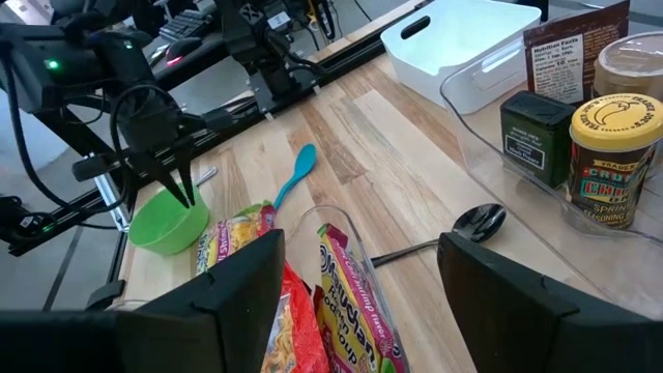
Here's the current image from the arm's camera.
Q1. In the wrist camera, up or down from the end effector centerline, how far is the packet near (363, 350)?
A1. down by 11.4 cm

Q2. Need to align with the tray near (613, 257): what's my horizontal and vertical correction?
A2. right by 21.8 cm / down by 9.2 cm

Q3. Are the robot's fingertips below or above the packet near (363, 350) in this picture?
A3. above

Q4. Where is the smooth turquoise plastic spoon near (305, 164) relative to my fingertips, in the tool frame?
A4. left by 5.1 cm / down by 9.2 cm / forward by 39.7 cm

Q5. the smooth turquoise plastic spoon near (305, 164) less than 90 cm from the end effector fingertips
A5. yes

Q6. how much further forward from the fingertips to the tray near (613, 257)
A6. ~13.8 cm

